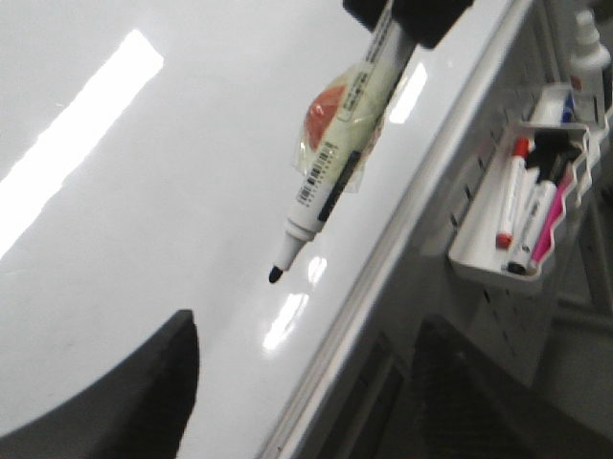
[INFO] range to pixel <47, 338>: 243 millimetres
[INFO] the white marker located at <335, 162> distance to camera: 170 millimetres
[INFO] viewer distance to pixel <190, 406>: 109 millimetres
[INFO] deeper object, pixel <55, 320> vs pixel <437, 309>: pixel <437, 309>
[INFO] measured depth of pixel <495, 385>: 82 millimetres
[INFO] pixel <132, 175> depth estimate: 283 millimetres
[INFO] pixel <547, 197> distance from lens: 457 millimetres
